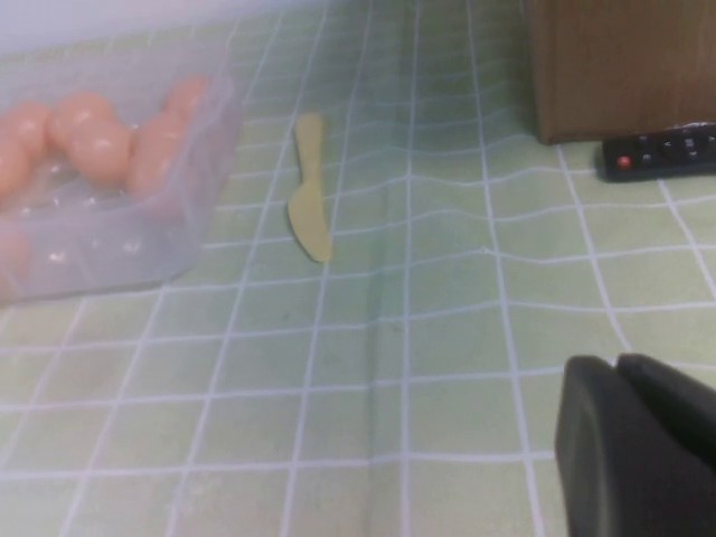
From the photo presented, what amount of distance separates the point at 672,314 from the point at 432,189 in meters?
0.16

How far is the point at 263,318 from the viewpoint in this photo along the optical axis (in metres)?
0.35

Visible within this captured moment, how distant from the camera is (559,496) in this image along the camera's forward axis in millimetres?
245

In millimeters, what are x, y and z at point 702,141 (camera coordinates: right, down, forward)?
(196, -75, 378)

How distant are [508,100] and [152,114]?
27.2 cm

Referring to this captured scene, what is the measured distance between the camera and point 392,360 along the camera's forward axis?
0.31m

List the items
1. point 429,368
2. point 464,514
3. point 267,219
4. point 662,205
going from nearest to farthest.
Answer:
point 464,514 < point 429,368 < point 662,205 < point 267,219

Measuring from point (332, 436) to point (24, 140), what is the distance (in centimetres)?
38.4

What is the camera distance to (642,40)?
364 millimetres

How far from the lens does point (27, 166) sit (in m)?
0.52

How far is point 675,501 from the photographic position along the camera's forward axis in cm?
7.0

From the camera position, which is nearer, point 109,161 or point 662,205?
point 662,205

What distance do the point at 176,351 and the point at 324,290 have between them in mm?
83

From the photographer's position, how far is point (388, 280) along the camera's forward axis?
35.3cm

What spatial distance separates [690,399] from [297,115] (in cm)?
45.6

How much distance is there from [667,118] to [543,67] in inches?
3.07

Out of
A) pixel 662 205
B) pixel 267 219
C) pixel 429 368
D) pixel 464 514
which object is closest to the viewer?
pixel 464 514

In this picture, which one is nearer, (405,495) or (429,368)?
(405,495)

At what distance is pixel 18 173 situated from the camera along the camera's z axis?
1.656 feet

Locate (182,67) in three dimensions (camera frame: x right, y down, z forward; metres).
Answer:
(-0.127, -0.160, 0.521)

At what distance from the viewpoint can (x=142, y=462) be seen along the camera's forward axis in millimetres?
298

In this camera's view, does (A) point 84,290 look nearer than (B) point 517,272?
No

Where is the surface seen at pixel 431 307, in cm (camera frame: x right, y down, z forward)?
(4.0, 1.5, 33.2)
